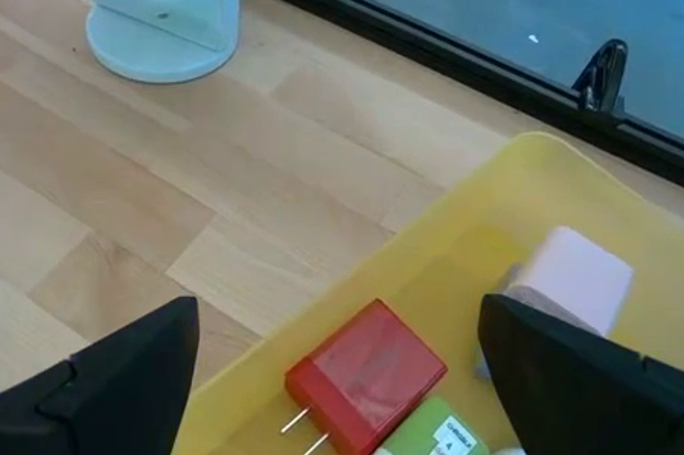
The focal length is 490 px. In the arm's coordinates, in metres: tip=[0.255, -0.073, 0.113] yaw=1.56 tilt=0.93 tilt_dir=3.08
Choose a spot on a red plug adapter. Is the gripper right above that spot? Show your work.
Red plug adapter: pixel (357, 385)
Spot straight below the gripper: (305, 435)
Offset right in the picture ≈ 0.019 m
Offset up in the picture ≈ 0.014 m
Picture right, in the arm's axes = (cos(yaw), sin(yaw)) = (cos(1.56), sin(1.56)) = (0.011, 1.000)
Picture up, in the arm's axes = (-sin(yaw), cos(yaw)) = (-1.000, 0.011)
Move = offset right · picture right + offset up · picture up = 0.019 · (0.011, 1.000) + 0.014 · (-1.000, 0.011) = (-0.014, 0.019) m
Goal = tip + move = (0.255, -0.073) + (-0.014, 0.019) = (0.241, -0.054) m
Distance to move = √((-0.014)² + 0.019²) = 0.024 m
Lined up (within 0.02 m)? 0.024 ≥ 0.02, so no
